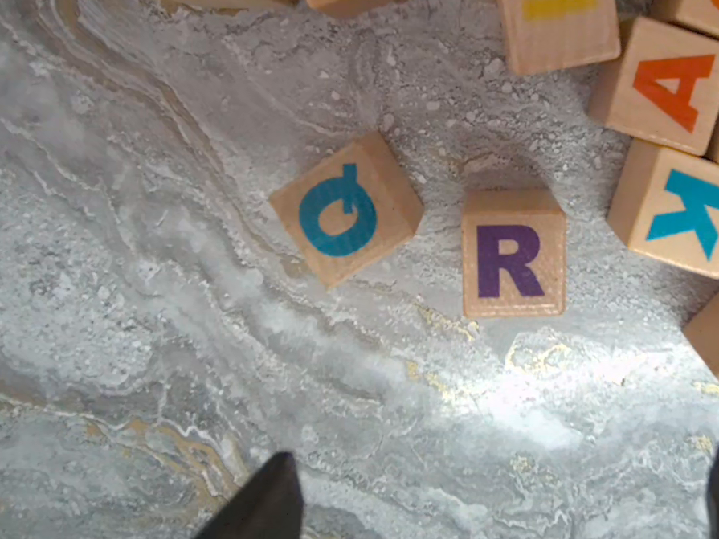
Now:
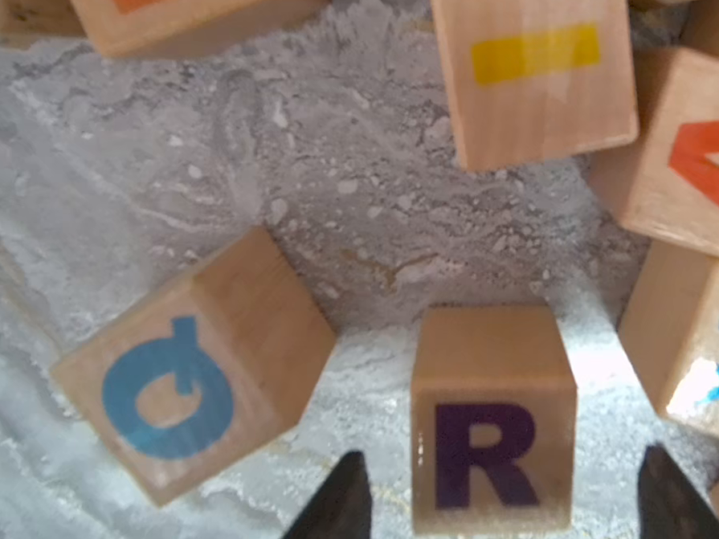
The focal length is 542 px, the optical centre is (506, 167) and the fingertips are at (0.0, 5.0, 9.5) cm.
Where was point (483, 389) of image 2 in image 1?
[506, 217]
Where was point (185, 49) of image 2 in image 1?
[349, 8]
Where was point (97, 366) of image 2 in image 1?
[297, 195]
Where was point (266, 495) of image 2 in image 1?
[373, 325]
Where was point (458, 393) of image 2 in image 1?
[490, 219]
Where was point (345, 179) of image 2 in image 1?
[431, 100]
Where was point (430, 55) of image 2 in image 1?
[489, 16]
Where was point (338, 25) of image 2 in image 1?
out of view
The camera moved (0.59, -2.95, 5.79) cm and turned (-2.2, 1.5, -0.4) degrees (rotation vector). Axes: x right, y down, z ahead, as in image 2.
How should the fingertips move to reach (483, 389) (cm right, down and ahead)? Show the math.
In image 1: (506, 217)
Lens distortion: small
With the camera's turn undone = (506, 217) rotated by (2.2, -1.5, 0.4) degrees = (492, 196)
Shift in y = 196 − 389 = -193 px
Pixels from centre = 196 − 167 = 29 px
Depth = (focal length × move down − pixels from centre × move ahead) / shift = (542 × (-2.95) − 29 × 5.79) / (-193) = (-1598.9 − 167.91) / (-193) = -1766.81 / (-193) = 9.2 cm
Right of the camera ≈ -0.4 cm
Down from the camera ≈ 3.5 cm
Offset = (right, down, depth) − fingertips = (-0.4, 3.5, 9.2) − (0.0, 5.0, 9.5) = (-0.4, -1.5, -0.3) cm
Between the fingers? maybe
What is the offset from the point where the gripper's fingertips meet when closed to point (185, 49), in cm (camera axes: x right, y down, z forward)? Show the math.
In image 1: (349, 8)
Lens distortion: small
With the camera's turn undone = (349, 8) rotated by (2.2, -1.5, 0.4) degrees = (333, -17)
Shift in x = 333 − 185 = 148 px
Pixels from centre = 333 − 506 = -173 px
Depth = (focal length × move right − pixels from centre × move ahead) / shift = (542 × 0.59 − (-173) × 5.79) / 148 = (319.78 − (-1001.67)) / 148 = 1321.45 / 148 = 8.9 cm
Right of the camera = (x − centre x) × depth / focal length = (185 − 506) × 8.9 / 542 = -5.3 cm
Down from the camera = (y − centre y) × depth / focal length = (49 − 167) × 8.9 / 542 = -1.9 cm
Offset = (right, down, depth) − fingertips = (-5.3, -1.9, 8.9) − (0.0, 5.0, 9.5) = (-5.3, -6.9, -0.6) cm
Between the fingers? no
